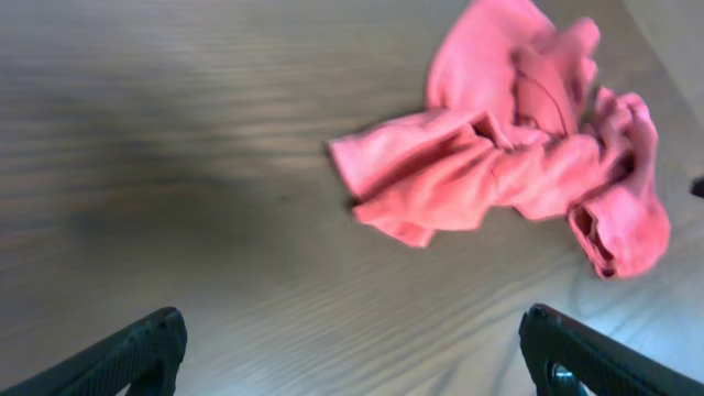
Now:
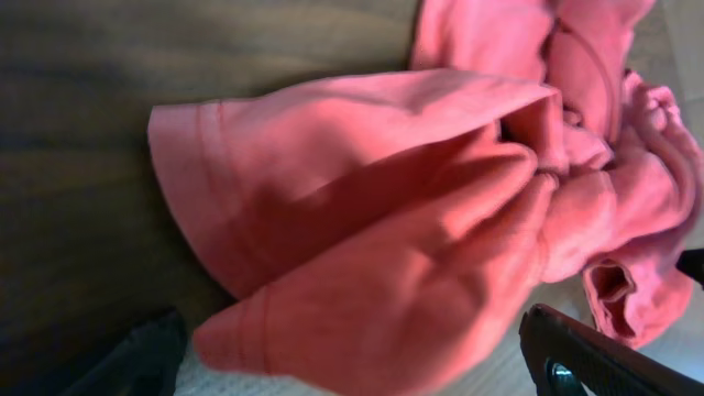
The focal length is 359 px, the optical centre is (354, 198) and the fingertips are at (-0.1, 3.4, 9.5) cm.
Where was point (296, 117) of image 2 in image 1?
[376, 137]
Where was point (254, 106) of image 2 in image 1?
[359, 135]
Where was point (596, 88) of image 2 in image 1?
[546, 105]
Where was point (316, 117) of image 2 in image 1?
[383, 136]
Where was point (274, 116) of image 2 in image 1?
[369, 137]
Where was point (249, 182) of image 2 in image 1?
[367, 162]
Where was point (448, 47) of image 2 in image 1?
[446, 98]
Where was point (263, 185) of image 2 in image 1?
[372, 163]
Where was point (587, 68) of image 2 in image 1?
[539, 95]
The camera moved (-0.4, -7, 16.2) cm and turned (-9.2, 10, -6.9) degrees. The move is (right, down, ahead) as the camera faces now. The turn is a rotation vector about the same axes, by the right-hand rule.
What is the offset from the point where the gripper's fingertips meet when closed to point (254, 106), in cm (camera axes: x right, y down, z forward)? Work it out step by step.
In image 1: (359, 135)
Lens distortion: small
Without the rotation = (359, 135) rotated by (9.2, -10, 6.9) degrees = (306, 69)
Disparity in x = 306 - 254 = 52 px
Pixels from centre = 306 - 354 = -48 px
Depth = (focal length * move right - pixels from centre * move ahead) / disparity = (359 * (-0.4) - (-48) * 16.2) / 52 = (-143.6 - (-777.6)) / 52 = 634 / 52 = 12.2 cm
Right of the camera = (x - centre x) * depth / focal length = (254 - 354) * 12.2 / 359 = -3.4 cm
Down from the camera = (y - centre y) * depth / focal length = (106 - 198) * 12.2 / 359 = -3.1 cm
Offset = (right, down, depth) - fingertips = (-3.4, -3.1, 12.2) - (-0.1, 3.4, 9.5) = (-3.3, -6.5, 2.7) cm
Is that point where the fingertips would close? no
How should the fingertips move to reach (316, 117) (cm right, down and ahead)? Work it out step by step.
In image 1: (383, 136)
Lens distortion: small
Without the rotation = (383, 136) rotated by (9.2, -10, 6.9) degrees = (331, 75)
Disparity in y = 75 - 117 = -42 px
Pixels from centre = 75 - 198 = -123 px
Depth = (focal length * move down - pixels from centre * move ahead) / disparity = (359 * (-7) - (-123) * 16.2) / (-42) = (-2513 - (-1992.6)) / (-42) = -520.4 / (-42) = 12.4 cm
Right of the camera = (x - centre x) * depth / focal length = (316 - 354) * 12.4 / 359 = -1.3 cm
Down from the camera = (y - centre y) * depth / focal length = (117 - 198) * 12.4 / 359 = -2.8 cm
Offset = (right, down, depth) - fingertips = (-1.3, -2.8, 12.4) - (-0.1, 3.4, 9.5) = (-1.2, -6.2, 2.9) cm
Is that point where the fingertips would close? no
